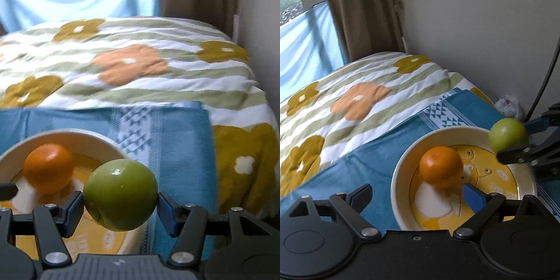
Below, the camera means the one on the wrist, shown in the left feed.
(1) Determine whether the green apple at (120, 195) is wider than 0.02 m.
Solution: Yes
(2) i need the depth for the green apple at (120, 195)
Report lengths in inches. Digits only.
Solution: 4.8
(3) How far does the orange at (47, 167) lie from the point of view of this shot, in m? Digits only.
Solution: 0.214
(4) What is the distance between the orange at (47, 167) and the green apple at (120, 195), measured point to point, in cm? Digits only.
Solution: 11.9
